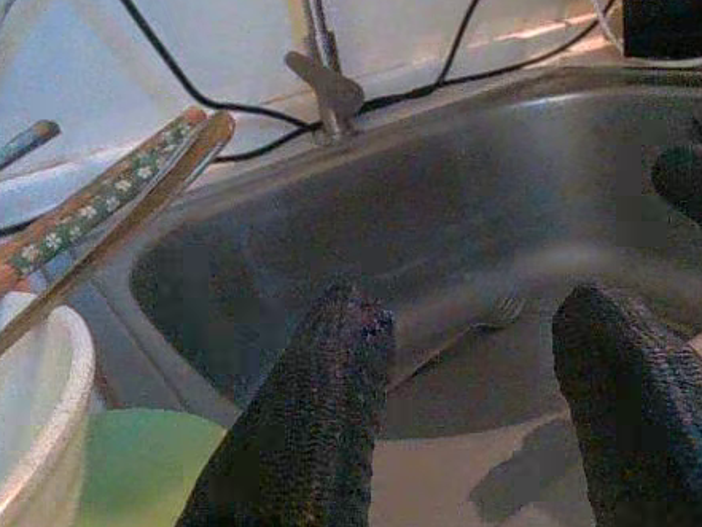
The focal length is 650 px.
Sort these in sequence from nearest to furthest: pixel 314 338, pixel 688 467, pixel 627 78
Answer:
1. pixel 688 467
2. pixel 314 338
3. pixel 627 78

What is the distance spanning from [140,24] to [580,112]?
38.0 centimetres

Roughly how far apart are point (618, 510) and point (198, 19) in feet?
1.752

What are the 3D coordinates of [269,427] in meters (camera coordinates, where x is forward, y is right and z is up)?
(0.070, -0.009, -0.018)

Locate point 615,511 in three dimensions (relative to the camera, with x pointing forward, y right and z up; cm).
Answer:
(7.2, 3.1, -2.9)

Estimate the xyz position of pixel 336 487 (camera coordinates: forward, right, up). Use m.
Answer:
(0.065, -0.001, -0.023)

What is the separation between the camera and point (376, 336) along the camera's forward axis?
92mm

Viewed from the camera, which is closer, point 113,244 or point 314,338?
point 314,338

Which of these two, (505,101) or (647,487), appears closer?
(647,487)

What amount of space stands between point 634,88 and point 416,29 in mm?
222

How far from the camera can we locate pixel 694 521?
58mm

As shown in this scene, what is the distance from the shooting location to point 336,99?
52.3 centimetres

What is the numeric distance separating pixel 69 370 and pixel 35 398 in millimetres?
17

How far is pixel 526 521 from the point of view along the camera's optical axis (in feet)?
0.465

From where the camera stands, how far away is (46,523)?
118 mm

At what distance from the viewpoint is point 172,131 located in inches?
8.37

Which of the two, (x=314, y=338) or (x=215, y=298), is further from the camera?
(x=215, y=298)

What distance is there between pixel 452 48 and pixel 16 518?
617 mm

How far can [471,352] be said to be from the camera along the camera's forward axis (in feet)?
1.820

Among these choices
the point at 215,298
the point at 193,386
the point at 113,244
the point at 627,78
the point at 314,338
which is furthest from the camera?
the point at 627,78

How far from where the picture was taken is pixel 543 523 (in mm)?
140

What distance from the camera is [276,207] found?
0.503 meters
